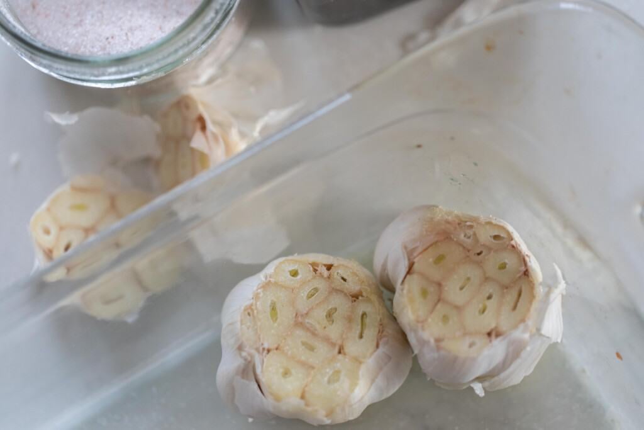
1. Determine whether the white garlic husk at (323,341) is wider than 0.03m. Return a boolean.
true
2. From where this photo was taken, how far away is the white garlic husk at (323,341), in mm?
It's roughly 328mm from the lens.
